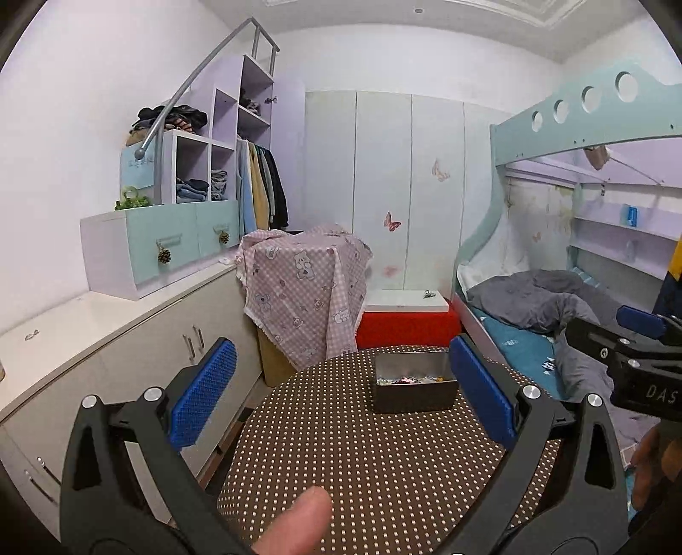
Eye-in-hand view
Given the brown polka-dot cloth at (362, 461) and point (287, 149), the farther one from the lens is point (287, 149).
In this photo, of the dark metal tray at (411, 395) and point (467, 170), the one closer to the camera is the dark metal tray at (411, 395).
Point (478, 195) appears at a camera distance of 1.70m.
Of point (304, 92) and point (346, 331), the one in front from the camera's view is point (346, 331).
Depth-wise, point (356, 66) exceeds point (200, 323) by 0.71m.
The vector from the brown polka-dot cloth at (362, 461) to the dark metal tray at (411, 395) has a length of 0.13m.
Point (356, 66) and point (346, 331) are 1.82m apart.
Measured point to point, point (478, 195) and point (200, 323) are 1.88m apart.
